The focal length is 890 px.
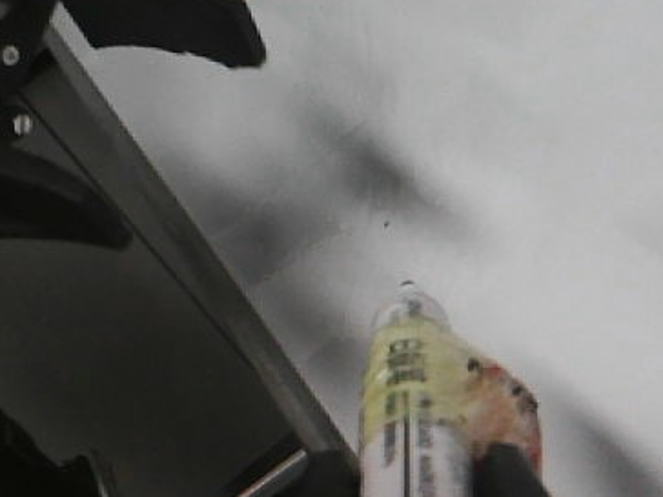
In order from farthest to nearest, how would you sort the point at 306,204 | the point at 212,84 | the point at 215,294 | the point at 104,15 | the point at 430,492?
the point at 212,84
the point at 215,294
the point at 306,204
the point at 104,15
the point at 430,492

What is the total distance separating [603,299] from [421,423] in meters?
0.157

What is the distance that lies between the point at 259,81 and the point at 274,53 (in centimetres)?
1.9

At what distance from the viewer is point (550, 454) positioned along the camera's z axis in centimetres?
26.6

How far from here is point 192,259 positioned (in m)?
0.525

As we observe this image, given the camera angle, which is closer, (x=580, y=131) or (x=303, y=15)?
(x=580, y=131)

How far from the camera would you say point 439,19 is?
1.118 ft

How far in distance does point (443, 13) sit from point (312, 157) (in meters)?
0.106

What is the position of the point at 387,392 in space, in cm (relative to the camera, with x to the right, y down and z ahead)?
(0.8, 2.0, 12.3)

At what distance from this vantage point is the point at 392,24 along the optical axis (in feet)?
1.211

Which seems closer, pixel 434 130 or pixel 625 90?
pixel 625 90

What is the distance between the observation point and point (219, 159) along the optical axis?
0.512m

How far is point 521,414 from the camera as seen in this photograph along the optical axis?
0.134 metres

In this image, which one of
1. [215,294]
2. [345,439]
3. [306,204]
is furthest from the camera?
[215,294]

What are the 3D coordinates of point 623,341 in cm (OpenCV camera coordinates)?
(8.3, 2.6, 24.5)

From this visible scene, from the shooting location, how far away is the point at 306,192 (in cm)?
42.0

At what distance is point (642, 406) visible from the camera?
0.779 feet

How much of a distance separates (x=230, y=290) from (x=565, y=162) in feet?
0.819

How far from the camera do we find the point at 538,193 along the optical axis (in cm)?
28.2

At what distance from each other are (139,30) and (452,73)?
123 mm

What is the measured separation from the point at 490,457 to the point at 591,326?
0.158 meters

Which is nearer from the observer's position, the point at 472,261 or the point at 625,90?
the point at 625,90

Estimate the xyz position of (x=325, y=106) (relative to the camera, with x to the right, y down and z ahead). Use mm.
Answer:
(-3, -65, 413)
